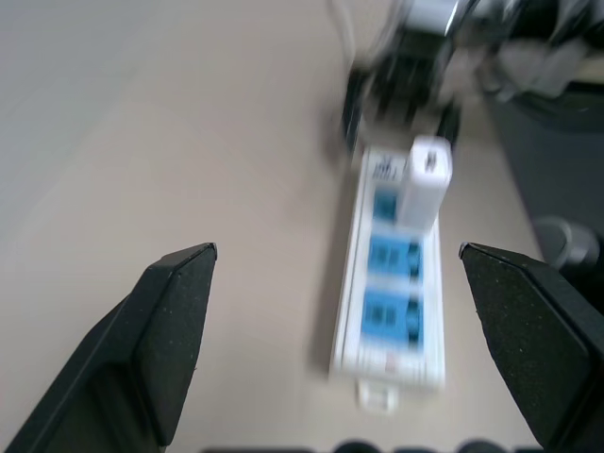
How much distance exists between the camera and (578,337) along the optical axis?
62 millimetres

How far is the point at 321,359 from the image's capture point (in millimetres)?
221

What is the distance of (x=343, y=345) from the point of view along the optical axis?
0.639ft

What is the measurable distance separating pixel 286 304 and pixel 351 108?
17.2 centimetres

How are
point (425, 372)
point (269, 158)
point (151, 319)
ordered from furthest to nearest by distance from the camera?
point (269, 158) → point (425, 372) → point (151, 319)

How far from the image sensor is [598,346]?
0.059 metres

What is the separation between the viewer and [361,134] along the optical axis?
1.176ft

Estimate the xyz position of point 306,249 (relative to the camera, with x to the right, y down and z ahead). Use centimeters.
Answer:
(0.3, 1.6, 27.1)

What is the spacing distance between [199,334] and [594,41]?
359 mm

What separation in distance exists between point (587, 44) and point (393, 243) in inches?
9.14

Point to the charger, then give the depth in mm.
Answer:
(427,178), 208 mm

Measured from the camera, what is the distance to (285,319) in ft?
0.776

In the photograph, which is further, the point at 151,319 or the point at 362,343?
the point at 362,343

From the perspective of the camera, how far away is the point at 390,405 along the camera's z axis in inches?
8.17

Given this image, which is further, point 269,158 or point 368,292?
point 269,158

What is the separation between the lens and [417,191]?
215 millimetres

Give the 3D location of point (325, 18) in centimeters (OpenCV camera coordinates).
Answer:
(3.4, -31.2, 54.7)

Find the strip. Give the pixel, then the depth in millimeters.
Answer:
[394, 312], 204 millimeters

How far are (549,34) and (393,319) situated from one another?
271mm
